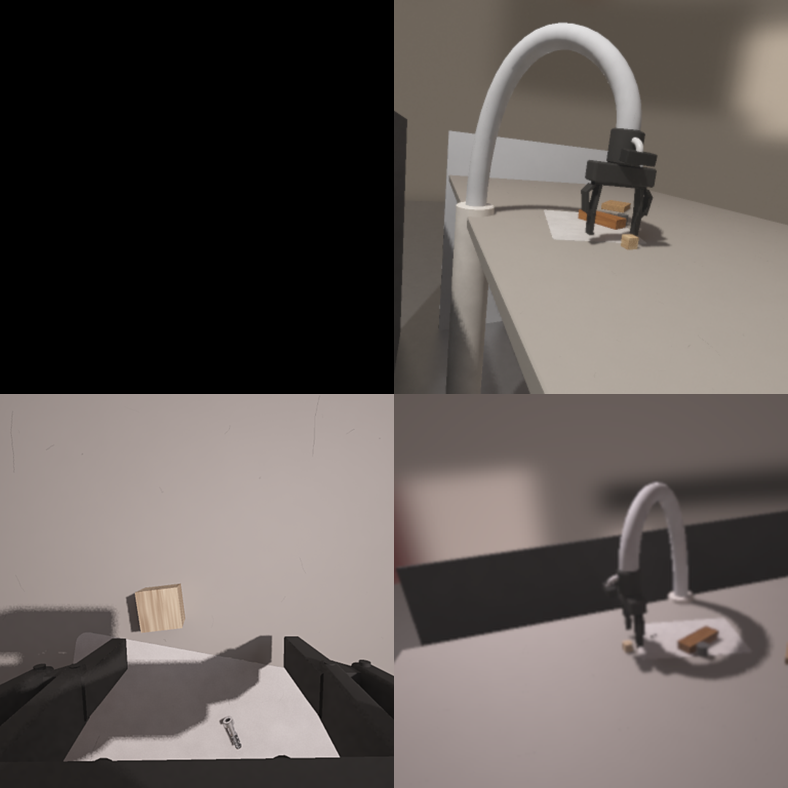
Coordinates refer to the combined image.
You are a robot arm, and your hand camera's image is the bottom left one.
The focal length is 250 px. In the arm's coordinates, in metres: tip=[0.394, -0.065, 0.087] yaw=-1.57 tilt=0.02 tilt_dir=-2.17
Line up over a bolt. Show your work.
Bolt: pixel (232, 731)
Spot straight below the gripper: (205, 641)
Offset right in the picture ~ 0.018 m
Offset up in the picture ~ -0.064 m
Picture right, in the arm's axes = (cos(yaw), sin(yaw)) = (cos(-1.57), sin(-1.57)) = (0.001, -1.000)
Picture up, in the arm's axes = (-sin(yaw), cos(yaw)) = (1.000, 0.001)
Move = offset right * picture right + offset up * picture up = 0.018 * (0.001, -1.000) + (-0.064) * (1.000, 0.001) = (-0.064, -0.018) m
Goal = tip + move = (0.394, -0.065) + (-0.064, -0.018) = (0.330, -0.083) m
Distance to move = sqrt((-0.064)**2 + (-0.018)**2) = 0.066 m
Lined up before the move (within 0.02 m)? 0.066 >= 0.02, so no
